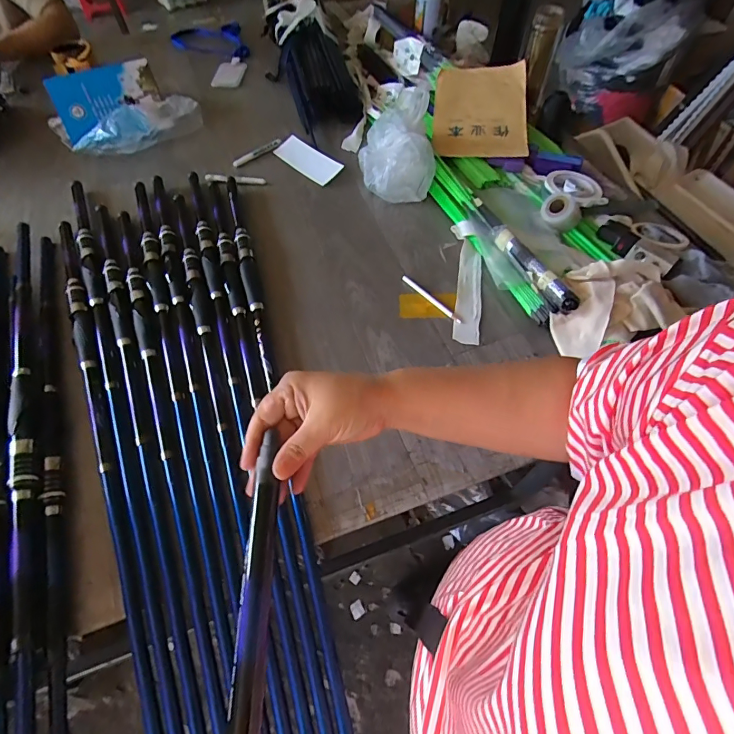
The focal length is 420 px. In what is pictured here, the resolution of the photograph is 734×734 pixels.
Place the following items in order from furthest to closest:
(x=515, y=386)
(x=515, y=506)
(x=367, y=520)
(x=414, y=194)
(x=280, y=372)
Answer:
(x=515, y=506), (x=414, y=194), (x=280, y=372), (x=367, y=520), (x=515, y=386)

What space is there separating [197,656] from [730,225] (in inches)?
58.36

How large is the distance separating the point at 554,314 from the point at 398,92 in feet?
2.299

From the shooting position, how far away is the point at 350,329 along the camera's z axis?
64.5 centimetres

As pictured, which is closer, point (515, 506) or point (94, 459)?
point (94, 459)

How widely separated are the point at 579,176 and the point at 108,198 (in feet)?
2.990

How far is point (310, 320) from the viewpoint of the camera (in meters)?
0.656

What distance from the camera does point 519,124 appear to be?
87.4cm

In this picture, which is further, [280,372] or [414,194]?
[414,194]

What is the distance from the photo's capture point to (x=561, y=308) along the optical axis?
61.0 centimetres

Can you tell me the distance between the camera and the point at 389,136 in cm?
78.9

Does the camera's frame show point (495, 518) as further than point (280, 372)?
Yes

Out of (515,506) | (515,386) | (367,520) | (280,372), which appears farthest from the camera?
(515,506)

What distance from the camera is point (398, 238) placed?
761 mm

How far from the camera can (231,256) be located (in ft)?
2.334

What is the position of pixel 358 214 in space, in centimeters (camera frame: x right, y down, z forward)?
(-1.7, -28.9, 80.0)

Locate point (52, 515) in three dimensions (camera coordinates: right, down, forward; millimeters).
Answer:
(-367, 173, 491)

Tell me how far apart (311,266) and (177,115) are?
20.63 inches

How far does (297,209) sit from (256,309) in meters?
0.274

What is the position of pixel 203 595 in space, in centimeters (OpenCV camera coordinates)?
(-18.2, 25.4, 46.7)

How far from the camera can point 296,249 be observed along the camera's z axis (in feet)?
2.433

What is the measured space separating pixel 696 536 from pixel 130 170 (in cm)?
104.7

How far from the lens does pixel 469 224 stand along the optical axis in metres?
0.739
